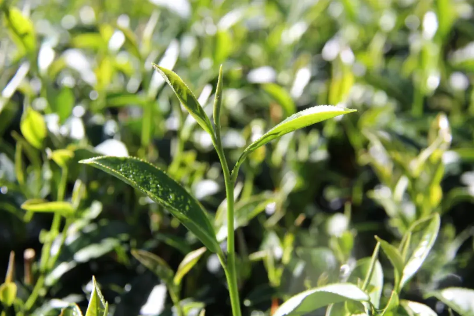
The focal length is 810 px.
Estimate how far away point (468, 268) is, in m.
0.35
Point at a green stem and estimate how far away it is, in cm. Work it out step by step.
Position in the image: (49, 244)
Edge pixels: (28, 310), (66, 167)
Apparent size = √((66 − 28)² + (310 − 167)²) = 148 px
Physical size ≈ 6.1 cm
Depth = focal length × physical size / apparent size = 810 × 6.1 / 148 = 33.4 cm
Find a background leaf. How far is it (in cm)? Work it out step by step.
Position in the image: (33, 127)
Edge pixels: (28, 107), (39, 149)
Apparent size = √((39 − 28)² + (149 − 107)²) = 43 px
Physical size ≈ 1.8 cm
Depth = focal length × physical size / apparent size = 810 × 1.8 / 43 = 33.9 cm
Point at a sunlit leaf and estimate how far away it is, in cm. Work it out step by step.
Position in the image: (161, 193)
Edge pixels: (102, 156), (219, 247)
Apparent size = √((219 − 102)² + (247 − 156)²) = 148 px
Physical size ≈ 5.1 cm
Depth = focal length × physical size / apparent size = 810 × 5.1 / 148 = 27.9 cm
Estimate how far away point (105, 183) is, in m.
0.35
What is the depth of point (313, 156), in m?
0.40
